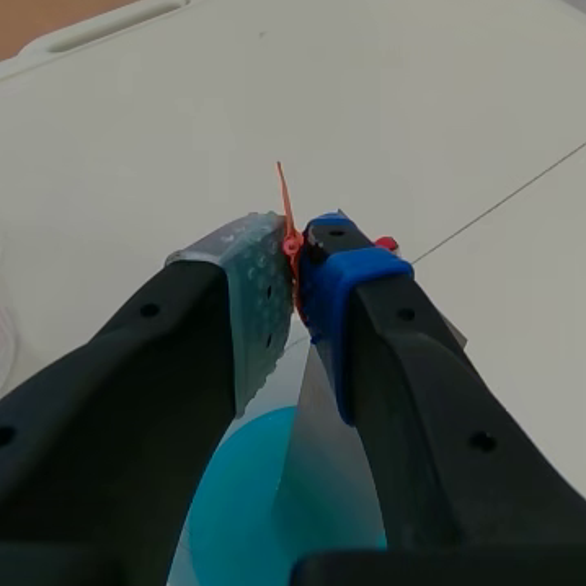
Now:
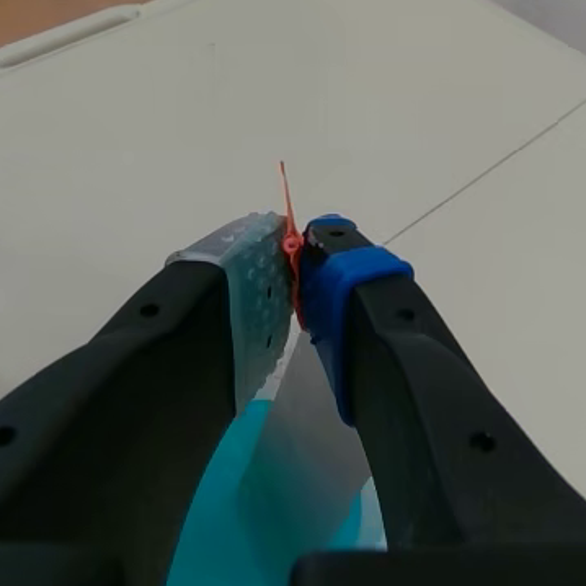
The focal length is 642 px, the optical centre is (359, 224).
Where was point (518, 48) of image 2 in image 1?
[577, 41]
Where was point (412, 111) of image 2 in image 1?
[468, 106]
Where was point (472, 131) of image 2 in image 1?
[530, 128]
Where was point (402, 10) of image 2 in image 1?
[457, 0]
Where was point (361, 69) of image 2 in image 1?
[415, 61]
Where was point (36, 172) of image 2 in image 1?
[87, 159]
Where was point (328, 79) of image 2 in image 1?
[382, 70]
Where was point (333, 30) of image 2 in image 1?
[386, 19]
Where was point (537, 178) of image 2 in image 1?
out of view
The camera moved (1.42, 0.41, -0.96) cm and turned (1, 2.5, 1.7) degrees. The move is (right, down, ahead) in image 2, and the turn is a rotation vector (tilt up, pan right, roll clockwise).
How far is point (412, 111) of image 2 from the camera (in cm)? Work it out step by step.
Same point in image 1: (468, 106)
Lens distortion: small
Without the rotation = (468, 106) rotated by (-1, -2.5, -1.7) degrees = (436, 116)
Parallax in x = 436 - 412 = 24 px
Pixels from centre = 436 - 359 = 77 px
Depth = (focal length * move right - pixels from centre * move ahead) / parallax = (642 * 1.42 - 77 * (-0.96)) / 24 = (911.64 - (-73.92)) / 24 = 985.56 / 24 = 41.1 cm
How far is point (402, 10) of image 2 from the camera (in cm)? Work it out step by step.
Same point in image 1: (457, 0)
Lens distortion: small
Without the rotation = (457, 0) rotated by (-1, -2.5, -1.7) degrees = (422, 11)
Parallax in x = 422 - 402 = 20 px
Pixels from centre = 422 - 359 = 63 px
Depth = (focal length * move right - pixels from centre * move ahead) / parallax = (642 * 1.42 - 63 * (-0.96)) / 20 = (911.64 - (-60.48)) / 20 = 972.12 / 20 = 48.6 cm
